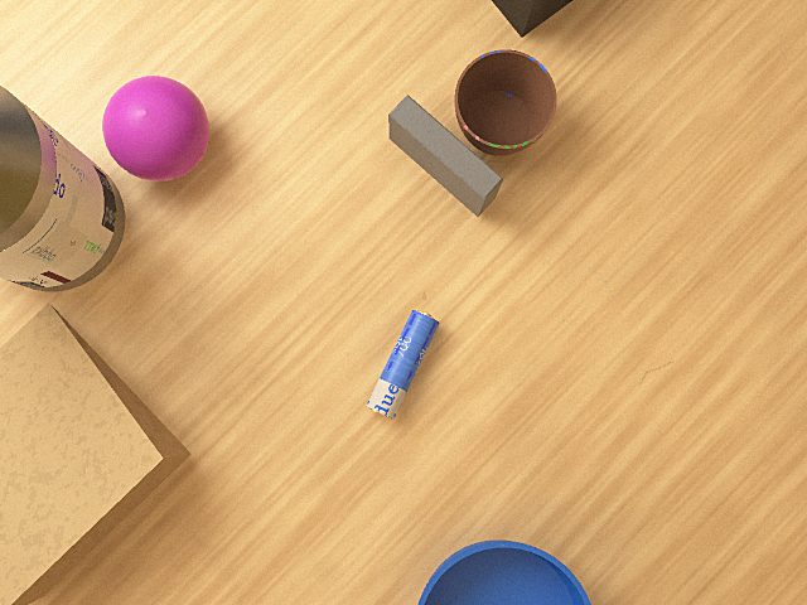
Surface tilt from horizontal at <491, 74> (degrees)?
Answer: around 78°
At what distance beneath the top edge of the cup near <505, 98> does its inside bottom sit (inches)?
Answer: around 1.3 inches
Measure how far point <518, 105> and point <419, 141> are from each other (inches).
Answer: around 2.6 inches
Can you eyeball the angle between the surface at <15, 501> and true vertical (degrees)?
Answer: around 61°
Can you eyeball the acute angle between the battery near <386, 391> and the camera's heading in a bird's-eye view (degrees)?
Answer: around 24°
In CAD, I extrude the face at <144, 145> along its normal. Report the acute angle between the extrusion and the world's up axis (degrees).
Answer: around 35°
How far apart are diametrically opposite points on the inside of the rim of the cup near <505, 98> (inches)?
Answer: around 1.7 inches
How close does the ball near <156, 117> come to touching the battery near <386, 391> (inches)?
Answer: around 4.7 inches
